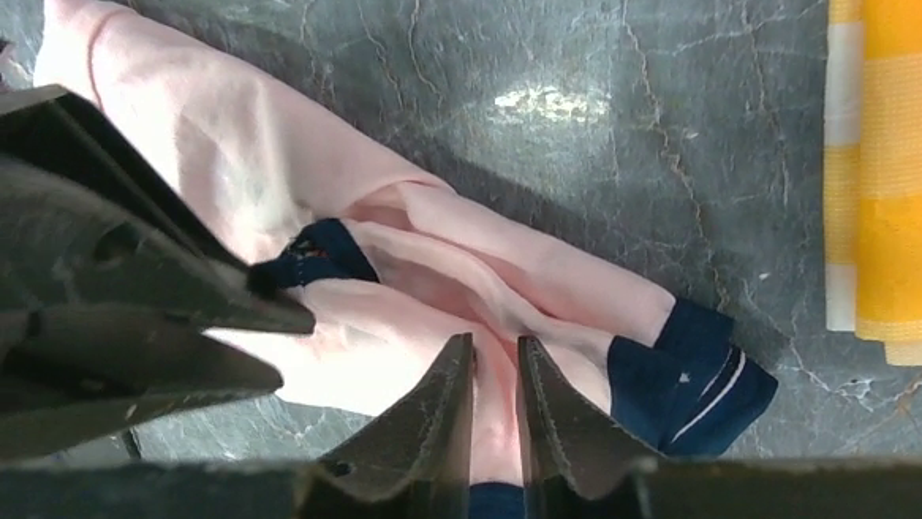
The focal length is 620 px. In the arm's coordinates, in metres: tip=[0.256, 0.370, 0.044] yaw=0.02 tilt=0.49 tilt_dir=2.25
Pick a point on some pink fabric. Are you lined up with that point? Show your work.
Pink fabric: pixel (264, 163)
Spot straight below the gripper: (502, 337)
Error right in the picture ≈ -0.073 m
Error up in the picture ≈ 0.033 m
Picture right, in the arm's axes = (cos(yaw), sin(yaw)) = (cos(0.02), sin(0.02)) = (1.000, 0.020)
Picture up, in the arm's axes = (-sin(yaw), cos(yaw)) = (-0.020, 1.000)
Move = error right × picture right + error up × picture up = -0.073 × (1.000, 0.020) + 0.033 × (-0.020, 1.000) = (-0.074, 0.032) m
Goal = tip + move = (0.256, 0.370) + (-0.074, 0.032) = (0.182, 0.402) m
Distance to move = √((-0.074)² + 0.032²) = 0.081 m
Lined up (within 0.02 m)? 0.081 ≥ 0.02, so no
